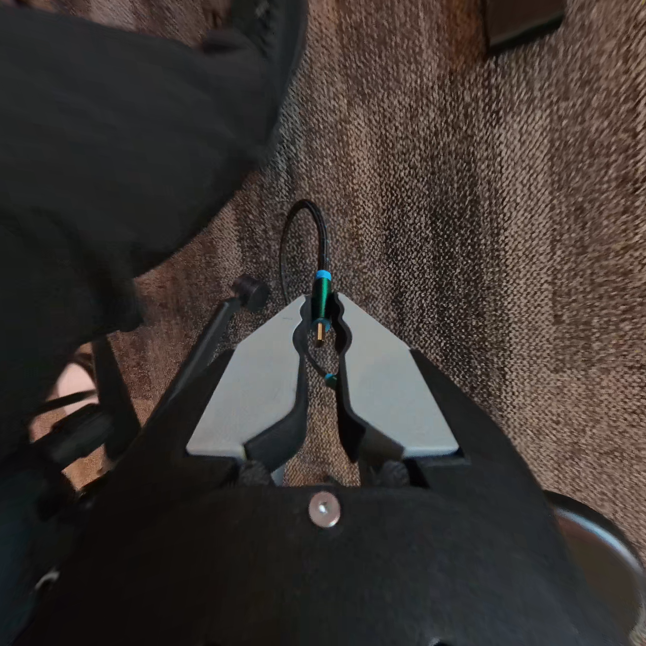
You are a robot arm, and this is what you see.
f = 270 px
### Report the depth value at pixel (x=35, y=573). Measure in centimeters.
24.4 centimeters.

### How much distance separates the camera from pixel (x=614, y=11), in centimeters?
30.3 centimeters.

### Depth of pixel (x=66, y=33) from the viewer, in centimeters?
14.6 centimeters.

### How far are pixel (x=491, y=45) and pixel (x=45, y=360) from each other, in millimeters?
541 millimeters.

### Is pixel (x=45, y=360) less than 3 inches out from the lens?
No.

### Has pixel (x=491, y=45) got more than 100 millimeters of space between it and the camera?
Yes.

